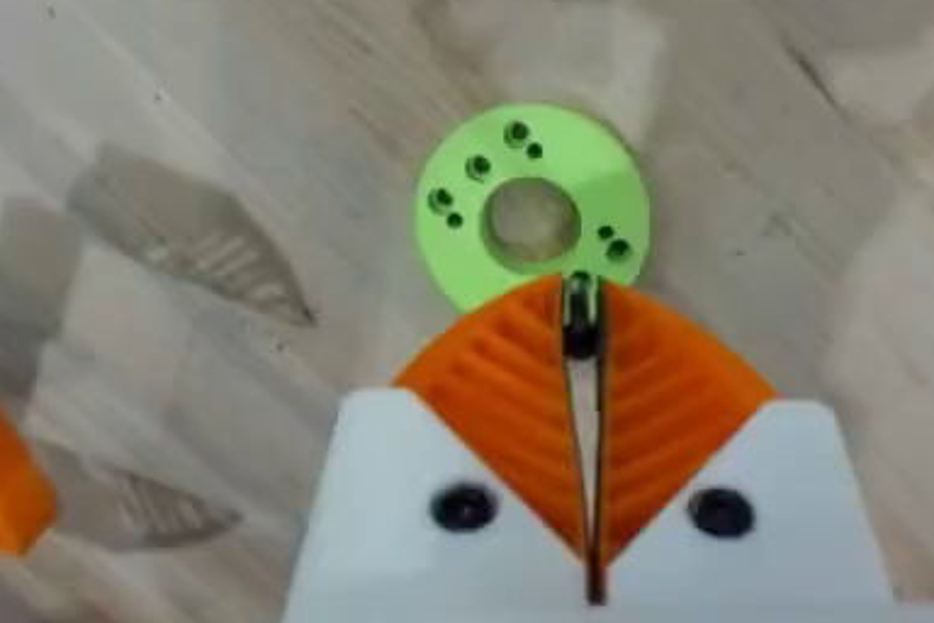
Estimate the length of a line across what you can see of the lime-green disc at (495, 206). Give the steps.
Actual size ≈ 8.8 cm
Opposite edges: (414, 220), (642, 182)
Size in the image = √((642 - 414)² + (220 - 182)²) = 231 px
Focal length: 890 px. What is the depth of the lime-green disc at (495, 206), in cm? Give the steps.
Depth = focal length × actual size / size in the image = 890 × 8.8 / 231 = 33.9 cm
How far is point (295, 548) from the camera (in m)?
0.405
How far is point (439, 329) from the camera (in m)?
0.369
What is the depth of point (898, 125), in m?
0.335
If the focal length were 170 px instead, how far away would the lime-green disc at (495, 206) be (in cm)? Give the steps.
Depth = focal length × actual size / size in the image = 170 × 8.8 / 231 = 6.5 cm
